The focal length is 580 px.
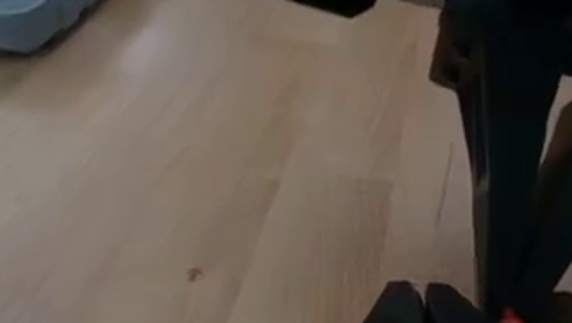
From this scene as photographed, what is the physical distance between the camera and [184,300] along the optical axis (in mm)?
188

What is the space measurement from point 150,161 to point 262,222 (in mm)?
58

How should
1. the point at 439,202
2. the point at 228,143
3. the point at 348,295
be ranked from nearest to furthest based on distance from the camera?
the point at 348,295 < the point at 439,202 < the point at 228,143

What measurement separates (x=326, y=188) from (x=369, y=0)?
8.0cm

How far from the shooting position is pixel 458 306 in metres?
0.089

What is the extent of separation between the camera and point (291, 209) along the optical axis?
218mm

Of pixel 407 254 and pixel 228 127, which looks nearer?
pixel 407 254

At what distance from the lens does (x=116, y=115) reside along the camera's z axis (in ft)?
0.876

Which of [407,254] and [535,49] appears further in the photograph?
[407,254]

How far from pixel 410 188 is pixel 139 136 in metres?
0.115

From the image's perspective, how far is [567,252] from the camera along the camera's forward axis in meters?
0.134

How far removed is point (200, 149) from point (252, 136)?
0.022 metres

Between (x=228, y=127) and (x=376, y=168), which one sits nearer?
(x=376, y=168)

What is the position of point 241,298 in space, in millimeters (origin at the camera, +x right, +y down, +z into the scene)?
(-14, 44, 187)

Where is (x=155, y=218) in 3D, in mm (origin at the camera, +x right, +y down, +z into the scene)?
(-46, 21, 217)

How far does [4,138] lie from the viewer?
256mm

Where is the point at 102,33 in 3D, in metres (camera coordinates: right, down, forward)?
(-0.093, -0.066, 0.323)

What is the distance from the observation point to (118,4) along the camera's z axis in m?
0.348

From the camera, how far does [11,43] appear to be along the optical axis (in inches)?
11.53

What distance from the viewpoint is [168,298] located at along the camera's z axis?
18.8cm

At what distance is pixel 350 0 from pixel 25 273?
0.135 meters

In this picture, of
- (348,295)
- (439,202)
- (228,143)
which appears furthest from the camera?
(228,143)

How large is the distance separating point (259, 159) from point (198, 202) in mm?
33
